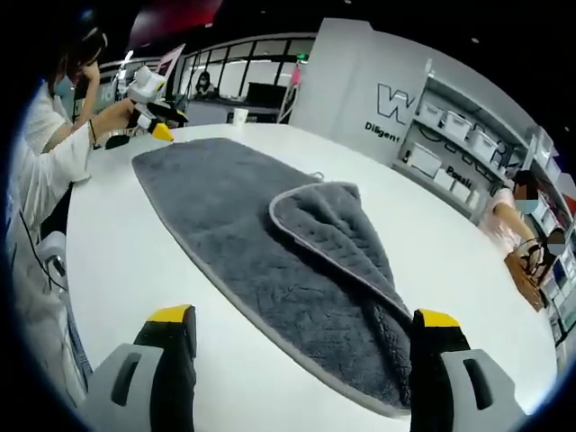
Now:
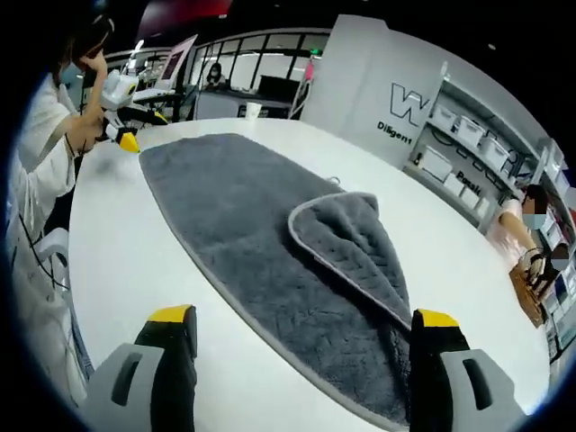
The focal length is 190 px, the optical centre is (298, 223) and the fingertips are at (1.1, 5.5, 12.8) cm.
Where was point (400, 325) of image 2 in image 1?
[384, 300]
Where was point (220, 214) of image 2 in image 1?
[207, 207]
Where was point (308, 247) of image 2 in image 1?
[288, 230]
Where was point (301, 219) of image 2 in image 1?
[282, 207]
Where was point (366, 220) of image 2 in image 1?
[347, 207]
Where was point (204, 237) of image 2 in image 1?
[191, 225]
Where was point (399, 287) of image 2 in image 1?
[381, 266]
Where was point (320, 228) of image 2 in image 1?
[301, 214]
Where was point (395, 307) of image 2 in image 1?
[377, 282]
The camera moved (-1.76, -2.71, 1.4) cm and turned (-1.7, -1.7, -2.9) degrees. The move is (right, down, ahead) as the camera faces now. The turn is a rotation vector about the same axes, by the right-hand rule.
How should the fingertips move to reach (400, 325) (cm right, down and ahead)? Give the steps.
Match in image 1: (384, 300)
Lens distortion: too large to triangulate
Depth by eye ≈ 15.9 cm
Right of the camera ≈ 10.8 cm
Down from the camera ≈ 10.7 cm
Offset = (right, down, depth) - fingertips = (10.8, 10.7, 15.9) - (1.1, 5.5, 12.8) = (9.7, 5.2, 3.1) cm
Would closing now pinch that exact spot? no
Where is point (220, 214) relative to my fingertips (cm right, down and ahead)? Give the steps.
Match in image 1: (207, 207)
Lens distortion: too large to triangulate
Depth by eye ≈ 24.4 cm
Right of the camera ≈ -10.6 cm
Down from the camera ≈ -1.3 cm
Offset = (right, down, depth) - fingertips = (-10.6, -1.3, 24.4) - (1.1, 5.5, 12.8) = (-11.7, -6.8, 11.6) cm
Would closing now pinch that exact spot? no
